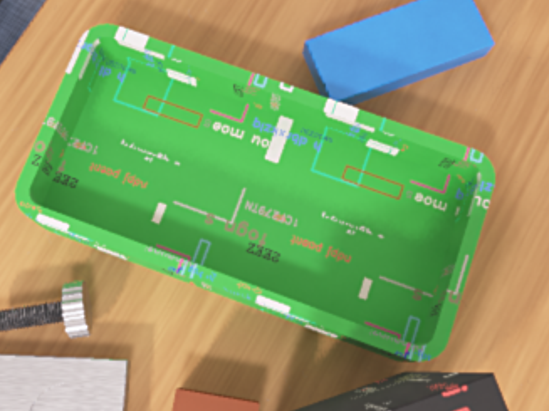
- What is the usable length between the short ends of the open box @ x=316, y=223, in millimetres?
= 214
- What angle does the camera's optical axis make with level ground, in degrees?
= 79
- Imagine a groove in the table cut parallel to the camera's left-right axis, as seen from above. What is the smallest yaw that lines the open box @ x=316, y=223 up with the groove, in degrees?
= 20
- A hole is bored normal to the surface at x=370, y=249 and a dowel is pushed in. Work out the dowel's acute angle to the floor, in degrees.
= 90
